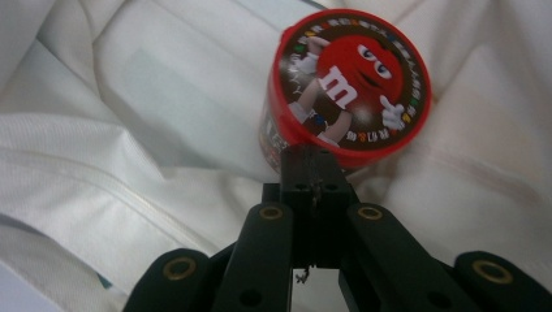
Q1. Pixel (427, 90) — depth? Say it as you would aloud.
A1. eleven centimetres

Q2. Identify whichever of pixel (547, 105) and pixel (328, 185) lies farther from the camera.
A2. pixel (547, 105)

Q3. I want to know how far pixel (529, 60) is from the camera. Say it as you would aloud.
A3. eleven centimetres

